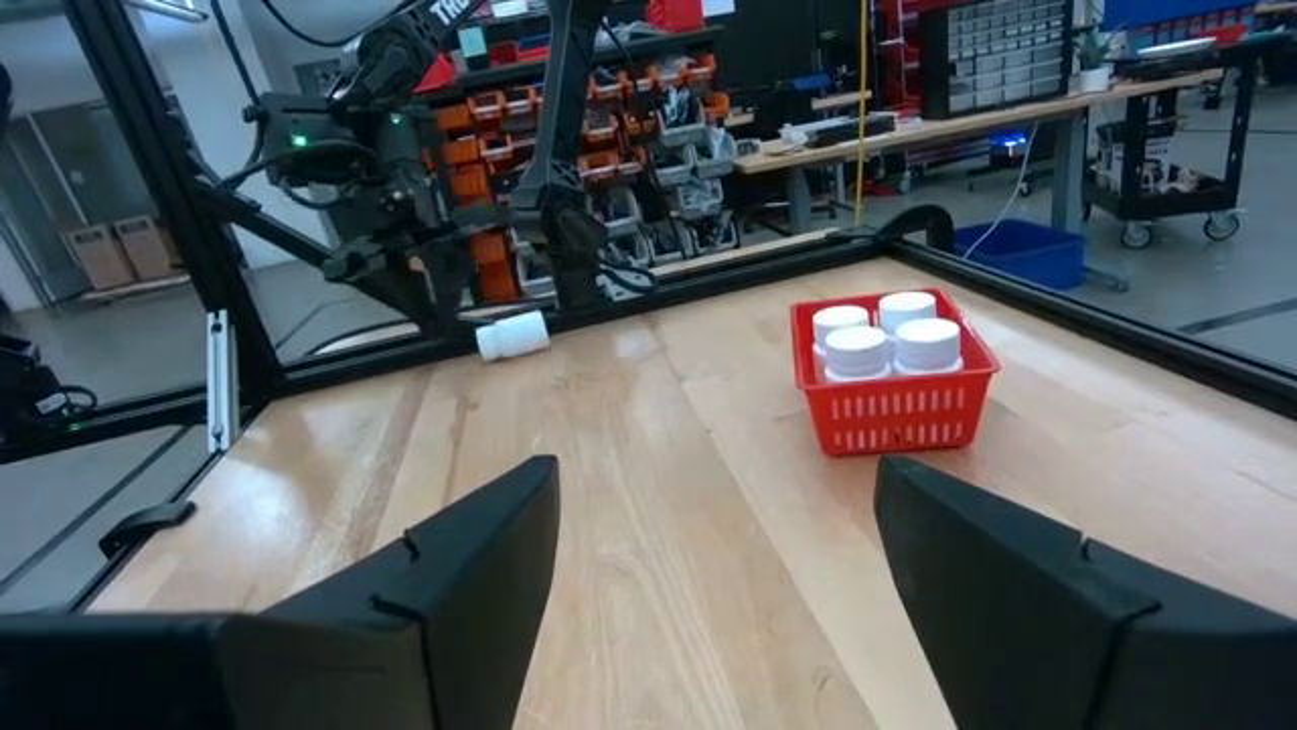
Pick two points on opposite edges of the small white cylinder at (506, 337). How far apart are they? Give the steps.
Real size ≈ 7.5 cm
Edge pixels: (478, 345), (547, 328)
Size in pixels = √((547 - 478)² + (345 - 328)²) = 71 px
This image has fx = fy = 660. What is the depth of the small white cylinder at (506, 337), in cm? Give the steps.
Distance from the camera = focal length · real size / size in pixels = 660 · 7.5 / 71 = 69.7 cm
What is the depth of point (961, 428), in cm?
39.0
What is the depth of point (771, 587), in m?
0.323
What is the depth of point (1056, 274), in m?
2.629
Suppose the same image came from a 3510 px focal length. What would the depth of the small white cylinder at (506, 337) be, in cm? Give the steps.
Distance from the camera = focal length · real size / size in pixels = 3510 · 7.5 / 71 = 370.8 cm
